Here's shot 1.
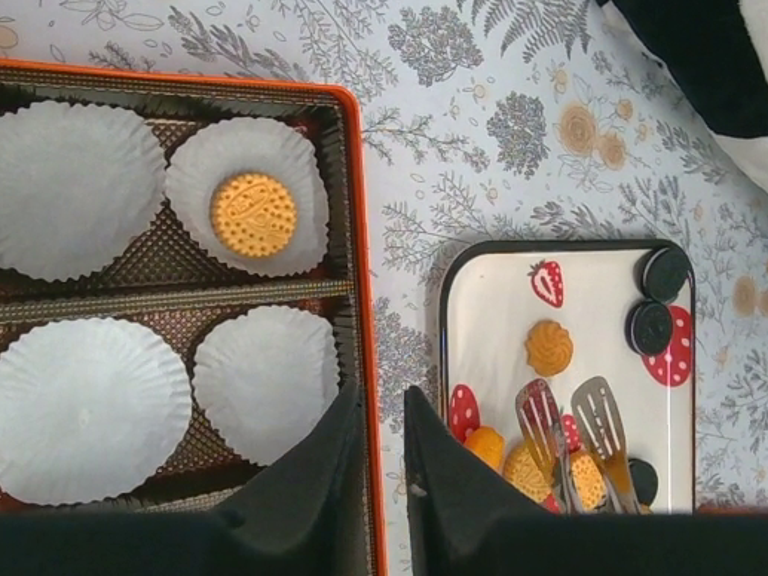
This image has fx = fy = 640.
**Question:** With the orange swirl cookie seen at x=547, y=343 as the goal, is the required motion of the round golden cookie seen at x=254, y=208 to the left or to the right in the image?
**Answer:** right

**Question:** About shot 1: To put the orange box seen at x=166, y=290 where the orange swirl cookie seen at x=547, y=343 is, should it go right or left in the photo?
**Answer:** right

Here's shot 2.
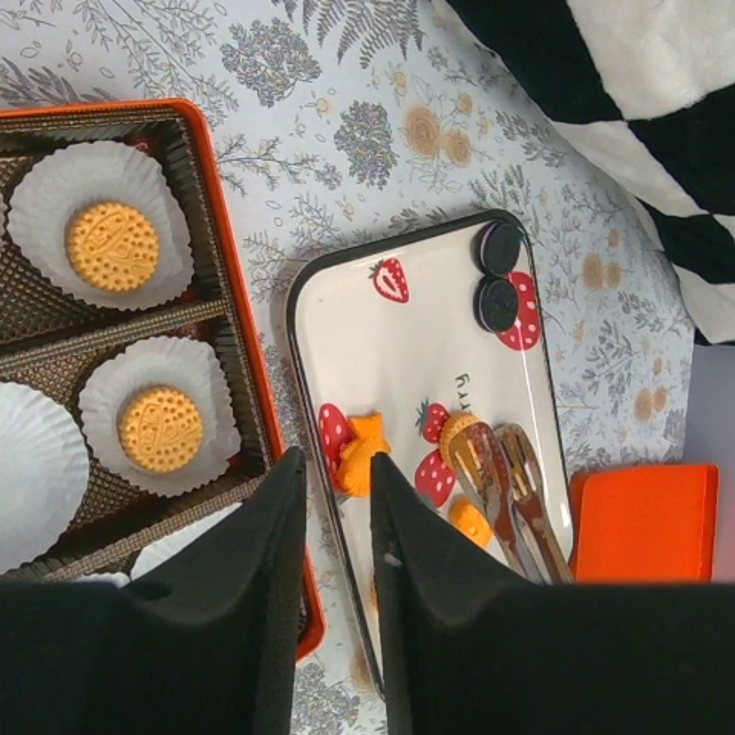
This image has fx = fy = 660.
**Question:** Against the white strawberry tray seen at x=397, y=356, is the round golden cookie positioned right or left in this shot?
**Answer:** left

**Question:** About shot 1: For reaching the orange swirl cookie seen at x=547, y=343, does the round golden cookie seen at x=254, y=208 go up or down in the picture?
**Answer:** down

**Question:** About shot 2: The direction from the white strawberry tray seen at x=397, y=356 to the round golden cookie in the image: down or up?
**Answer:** up

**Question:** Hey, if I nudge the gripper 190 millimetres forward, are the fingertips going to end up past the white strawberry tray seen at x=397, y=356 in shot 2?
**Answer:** no

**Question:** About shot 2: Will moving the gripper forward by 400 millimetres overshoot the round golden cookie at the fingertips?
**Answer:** yes

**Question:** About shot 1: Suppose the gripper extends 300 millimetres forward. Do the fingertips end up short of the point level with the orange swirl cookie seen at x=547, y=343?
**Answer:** no

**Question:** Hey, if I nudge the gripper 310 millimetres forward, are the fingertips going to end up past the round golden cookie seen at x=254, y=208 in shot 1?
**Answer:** yes

